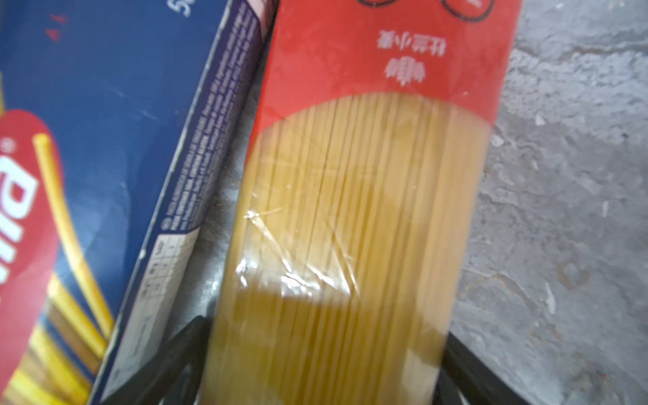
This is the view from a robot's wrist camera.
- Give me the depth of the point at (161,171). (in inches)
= 2.4
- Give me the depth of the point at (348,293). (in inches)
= 2.4
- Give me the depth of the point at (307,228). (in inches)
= 2.5
